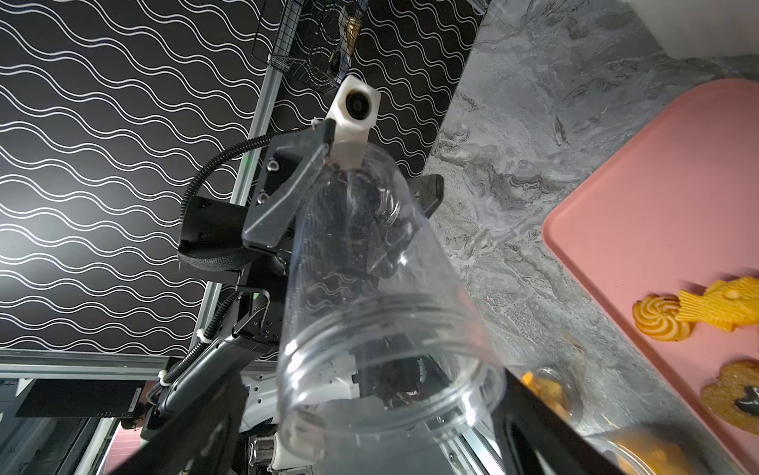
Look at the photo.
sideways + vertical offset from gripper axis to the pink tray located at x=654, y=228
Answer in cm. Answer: right: 30.7 cm, down: 3.6 cm
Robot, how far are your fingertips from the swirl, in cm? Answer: 32.8 cm
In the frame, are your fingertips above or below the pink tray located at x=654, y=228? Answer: below
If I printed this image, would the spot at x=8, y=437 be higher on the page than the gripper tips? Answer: no
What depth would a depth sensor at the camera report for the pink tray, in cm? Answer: 28.5 cm
